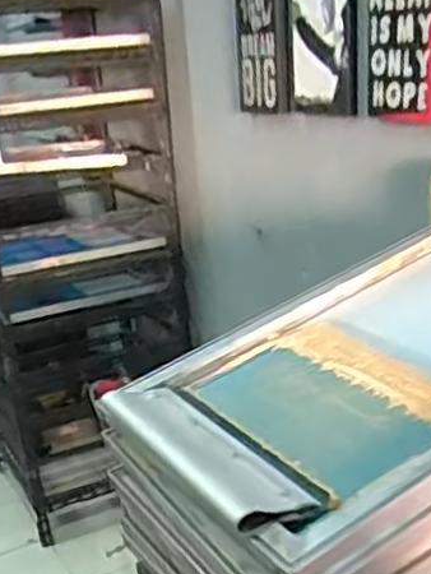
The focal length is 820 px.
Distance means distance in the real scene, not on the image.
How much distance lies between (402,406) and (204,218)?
6.028 feet

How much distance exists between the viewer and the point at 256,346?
121.2 cm

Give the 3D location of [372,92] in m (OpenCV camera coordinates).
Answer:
(0.347, -0.424, 1.853)

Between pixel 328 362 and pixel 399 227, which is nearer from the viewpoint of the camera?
pixel 328 362

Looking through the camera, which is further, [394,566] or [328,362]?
[328,362]

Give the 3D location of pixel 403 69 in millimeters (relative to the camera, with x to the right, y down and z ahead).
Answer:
(390, -446, 1748)

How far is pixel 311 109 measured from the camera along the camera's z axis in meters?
2.107

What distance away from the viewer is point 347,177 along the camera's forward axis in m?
2.058

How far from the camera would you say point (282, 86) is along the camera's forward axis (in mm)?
2185

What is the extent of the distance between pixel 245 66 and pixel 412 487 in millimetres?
1656

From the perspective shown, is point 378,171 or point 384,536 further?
point 378,171

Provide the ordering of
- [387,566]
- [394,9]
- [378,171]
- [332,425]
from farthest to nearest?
[378,171] → [394,9] → [332,425] → [387,566]

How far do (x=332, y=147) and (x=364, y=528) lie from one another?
137.1cm

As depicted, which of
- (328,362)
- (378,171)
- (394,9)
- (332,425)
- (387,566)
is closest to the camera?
(387,566)

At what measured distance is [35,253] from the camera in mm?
2844

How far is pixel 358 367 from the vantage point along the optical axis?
111.8 cm

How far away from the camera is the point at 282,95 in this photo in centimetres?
219.3

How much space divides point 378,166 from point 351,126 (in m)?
0.127

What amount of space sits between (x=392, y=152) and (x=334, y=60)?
274mm

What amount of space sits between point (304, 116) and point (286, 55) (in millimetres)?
161

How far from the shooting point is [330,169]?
6.928ft

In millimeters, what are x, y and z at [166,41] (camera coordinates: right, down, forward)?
(-157, -785, 2753)

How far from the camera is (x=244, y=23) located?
2.278 meters
